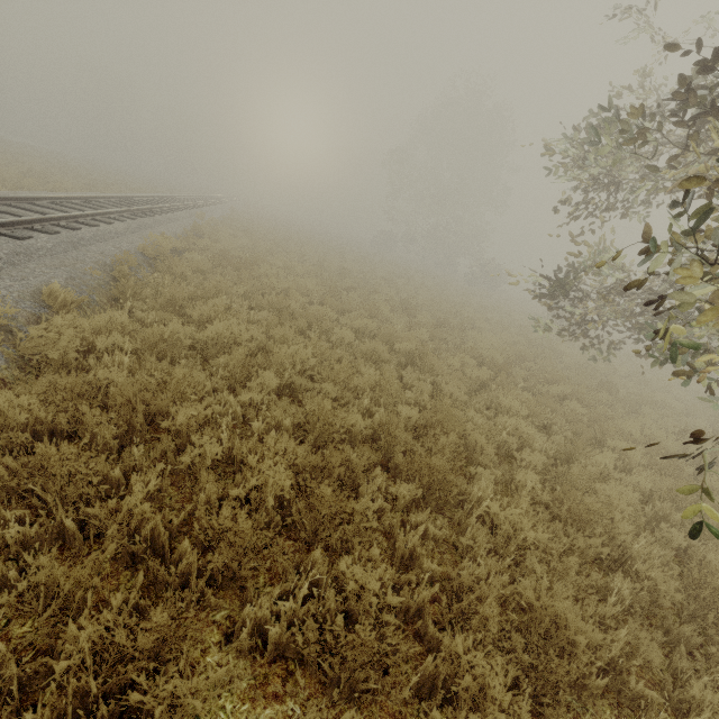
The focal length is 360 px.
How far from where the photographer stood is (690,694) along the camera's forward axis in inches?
111

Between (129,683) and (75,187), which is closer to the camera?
(129,683)

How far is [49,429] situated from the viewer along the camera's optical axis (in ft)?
11.7

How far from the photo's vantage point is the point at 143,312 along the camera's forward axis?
21.8 feet

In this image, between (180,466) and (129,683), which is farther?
(180,466)

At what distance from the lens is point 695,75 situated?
4688 millimetres

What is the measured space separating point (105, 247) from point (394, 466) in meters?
9.08

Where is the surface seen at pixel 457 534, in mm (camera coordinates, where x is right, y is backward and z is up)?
(1136, -4156, -2020)

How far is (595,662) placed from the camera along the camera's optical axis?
9.25 ft

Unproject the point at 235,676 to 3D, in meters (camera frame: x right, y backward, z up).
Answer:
(-0.82, -2.37, -2.09)

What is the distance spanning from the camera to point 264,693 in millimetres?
2342

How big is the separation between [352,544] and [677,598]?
3410mm

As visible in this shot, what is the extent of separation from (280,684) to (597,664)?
233 centimetres

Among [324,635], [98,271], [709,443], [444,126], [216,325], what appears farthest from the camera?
[444,126]

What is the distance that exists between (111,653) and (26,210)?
39.1 feet

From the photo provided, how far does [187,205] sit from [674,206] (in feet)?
83.7

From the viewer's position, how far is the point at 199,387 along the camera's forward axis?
4.36 meters

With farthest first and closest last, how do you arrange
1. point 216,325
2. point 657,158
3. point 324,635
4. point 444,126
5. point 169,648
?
point 444,126 → point 657,158 → point 216,325 → point 324,635 → point 169,648

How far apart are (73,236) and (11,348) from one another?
5617mm

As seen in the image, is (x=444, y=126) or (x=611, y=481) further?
(x=444, y=126)

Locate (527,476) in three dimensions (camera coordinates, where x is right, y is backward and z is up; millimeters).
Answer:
(2221, -4754, -1552)

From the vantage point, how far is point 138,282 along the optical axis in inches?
301
